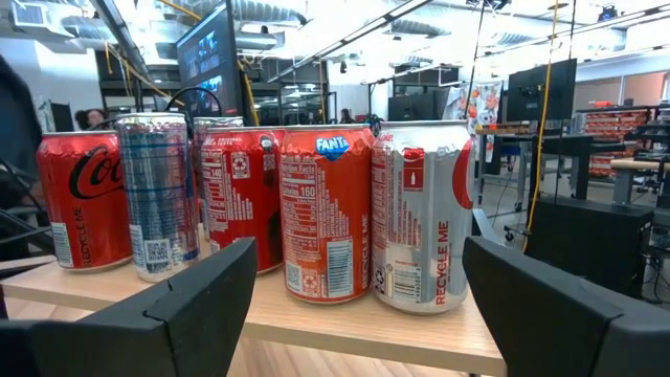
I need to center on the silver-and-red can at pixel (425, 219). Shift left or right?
right
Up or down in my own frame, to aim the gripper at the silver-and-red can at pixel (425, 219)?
down
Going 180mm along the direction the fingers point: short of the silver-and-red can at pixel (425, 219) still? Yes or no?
no
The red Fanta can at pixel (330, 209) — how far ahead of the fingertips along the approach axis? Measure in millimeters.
106mm
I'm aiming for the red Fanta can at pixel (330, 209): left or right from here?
left
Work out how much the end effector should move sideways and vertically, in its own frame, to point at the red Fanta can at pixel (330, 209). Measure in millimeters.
left 12mm, then down 33mm
